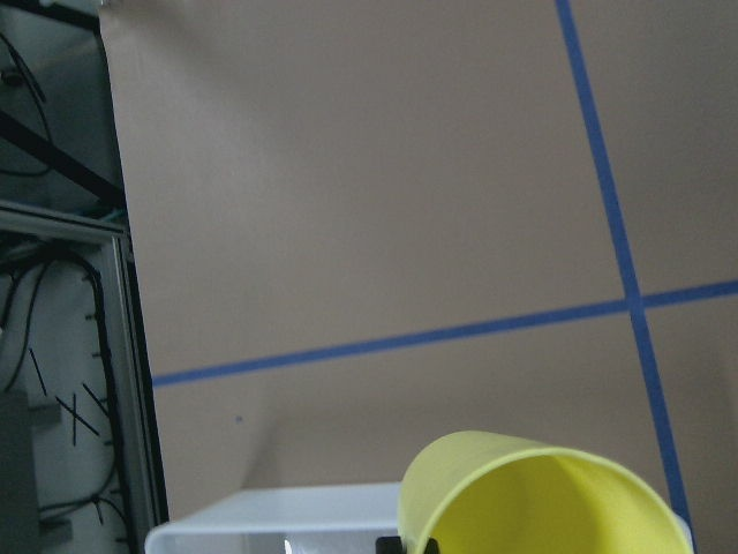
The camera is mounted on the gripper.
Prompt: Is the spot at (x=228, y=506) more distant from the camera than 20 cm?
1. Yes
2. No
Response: 1.

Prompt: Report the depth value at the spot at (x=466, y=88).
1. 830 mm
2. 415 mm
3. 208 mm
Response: 2.

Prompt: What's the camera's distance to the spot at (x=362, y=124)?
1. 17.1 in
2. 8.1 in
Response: 1.

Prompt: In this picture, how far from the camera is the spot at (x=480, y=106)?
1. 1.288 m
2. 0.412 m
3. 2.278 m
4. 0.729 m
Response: 2.

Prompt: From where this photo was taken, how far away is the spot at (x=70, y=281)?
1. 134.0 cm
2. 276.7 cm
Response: 1.

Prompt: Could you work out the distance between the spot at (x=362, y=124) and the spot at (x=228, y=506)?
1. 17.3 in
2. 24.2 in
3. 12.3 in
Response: 3.

